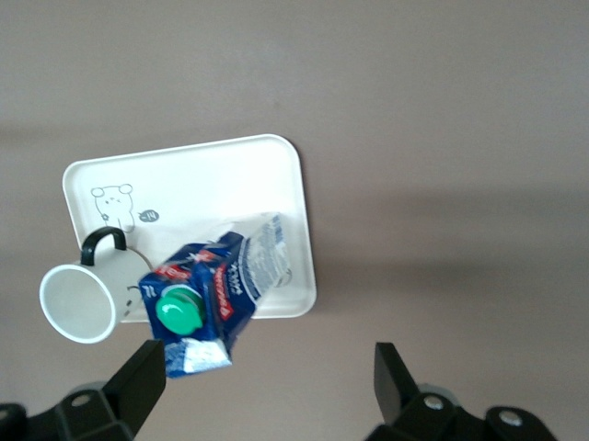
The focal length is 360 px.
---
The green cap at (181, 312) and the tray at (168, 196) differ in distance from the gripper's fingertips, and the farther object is the tray.
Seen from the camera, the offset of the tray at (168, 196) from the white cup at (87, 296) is 11.0 centimeters right, 12.6 centimeters up and 1.3 centimeters back.
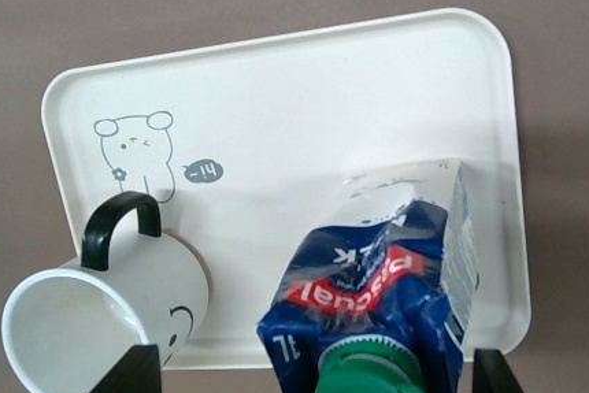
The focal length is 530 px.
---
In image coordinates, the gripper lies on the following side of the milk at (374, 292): left.
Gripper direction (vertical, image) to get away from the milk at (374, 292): down.
